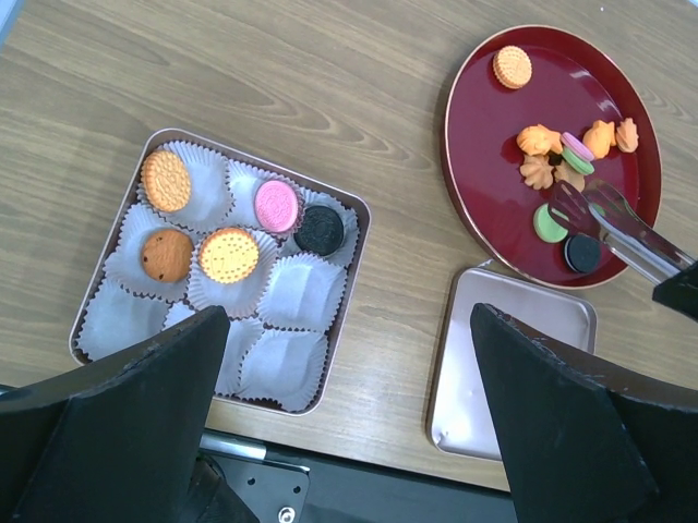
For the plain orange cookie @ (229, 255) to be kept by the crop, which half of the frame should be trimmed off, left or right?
right

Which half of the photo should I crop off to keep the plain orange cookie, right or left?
right

